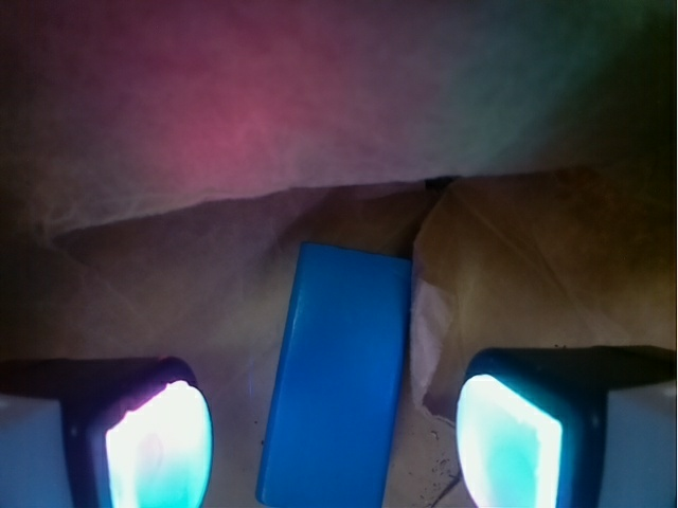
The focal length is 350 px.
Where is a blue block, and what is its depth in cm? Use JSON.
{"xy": [340, 365], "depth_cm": 8.1}
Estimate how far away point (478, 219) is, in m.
0.096
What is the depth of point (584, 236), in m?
0.090
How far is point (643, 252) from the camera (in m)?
0.085
